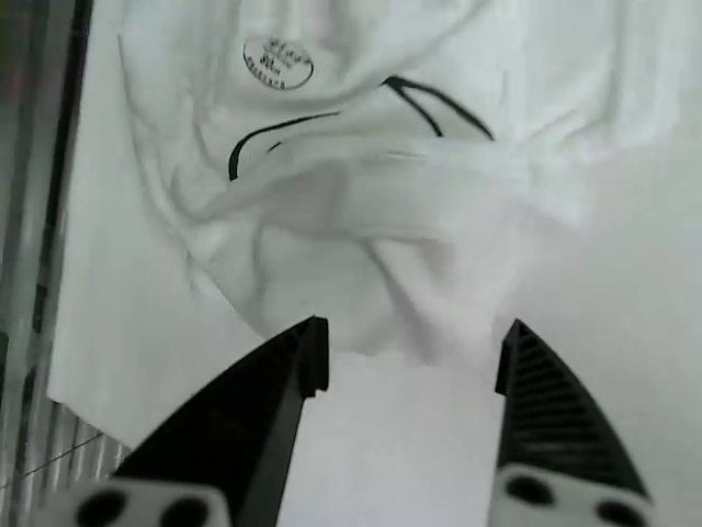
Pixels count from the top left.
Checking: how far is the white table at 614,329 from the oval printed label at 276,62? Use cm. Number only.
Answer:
15.3
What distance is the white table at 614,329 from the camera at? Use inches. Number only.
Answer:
6.6
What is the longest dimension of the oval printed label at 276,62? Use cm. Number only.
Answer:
2.8
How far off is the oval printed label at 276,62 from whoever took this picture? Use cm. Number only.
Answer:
18.7
